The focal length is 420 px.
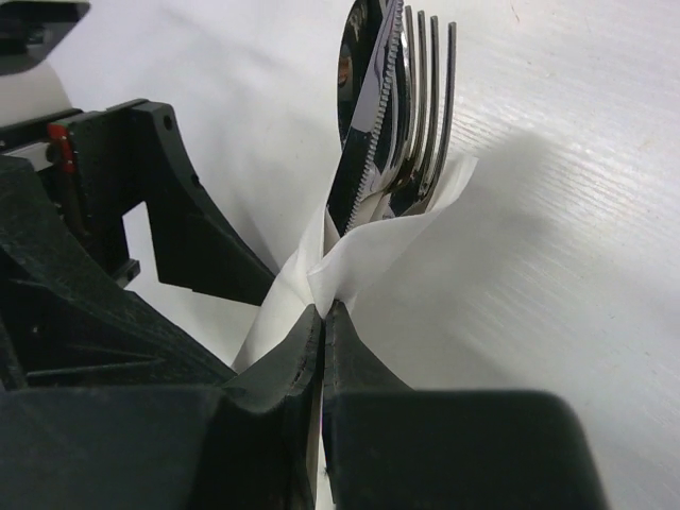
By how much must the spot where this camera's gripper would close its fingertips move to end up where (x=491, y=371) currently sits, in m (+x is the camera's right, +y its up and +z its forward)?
(0.064, -0.025, 0.015)

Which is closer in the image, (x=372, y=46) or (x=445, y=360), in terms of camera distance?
(x=372, y=46)

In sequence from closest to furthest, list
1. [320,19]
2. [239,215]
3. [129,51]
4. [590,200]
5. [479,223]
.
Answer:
1. [590,200]
2. [479,223]
3. [320,19]
4. [239,215]
5. [129,51]

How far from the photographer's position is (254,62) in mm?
264

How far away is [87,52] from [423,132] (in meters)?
0.467

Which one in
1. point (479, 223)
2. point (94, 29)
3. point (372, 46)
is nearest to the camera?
point (372, 46)

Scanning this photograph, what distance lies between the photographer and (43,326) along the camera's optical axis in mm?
146

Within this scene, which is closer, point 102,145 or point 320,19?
point 102,145

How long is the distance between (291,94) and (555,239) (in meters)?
0.164

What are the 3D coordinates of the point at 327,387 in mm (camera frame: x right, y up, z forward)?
(-3, -24, 77)

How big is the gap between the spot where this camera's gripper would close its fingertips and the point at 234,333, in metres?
0.134

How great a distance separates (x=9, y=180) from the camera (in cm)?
12.6

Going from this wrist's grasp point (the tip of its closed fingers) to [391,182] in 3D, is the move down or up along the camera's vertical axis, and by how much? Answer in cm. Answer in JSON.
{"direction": "up", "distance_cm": 4.3}

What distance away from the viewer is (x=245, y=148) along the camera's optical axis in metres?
0.265

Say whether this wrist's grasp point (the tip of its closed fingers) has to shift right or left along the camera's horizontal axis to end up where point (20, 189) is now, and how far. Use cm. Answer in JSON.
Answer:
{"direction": "left", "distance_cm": 9.5}

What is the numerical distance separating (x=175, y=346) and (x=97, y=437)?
0.445 feet

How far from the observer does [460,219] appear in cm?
17.5

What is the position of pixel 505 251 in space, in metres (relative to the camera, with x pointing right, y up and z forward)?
(0.064, 0.003, 0.163)

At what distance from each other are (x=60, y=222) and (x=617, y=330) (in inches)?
7.53

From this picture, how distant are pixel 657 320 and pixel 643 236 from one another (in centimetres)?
2.7

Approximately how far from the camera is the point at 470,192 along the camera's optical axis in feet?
0.568

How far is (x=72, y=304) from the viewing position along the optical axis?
0.464ft

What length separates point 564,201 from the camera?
151 millimetres

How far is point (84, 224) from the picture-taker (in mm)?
180

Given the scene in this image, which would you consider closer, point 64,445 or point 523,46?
point 64,445

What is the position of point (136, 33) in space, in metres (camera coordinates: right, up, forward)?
(-0.183, 0.200, 0.370)

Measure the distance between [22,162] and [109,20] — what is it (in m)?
0.366
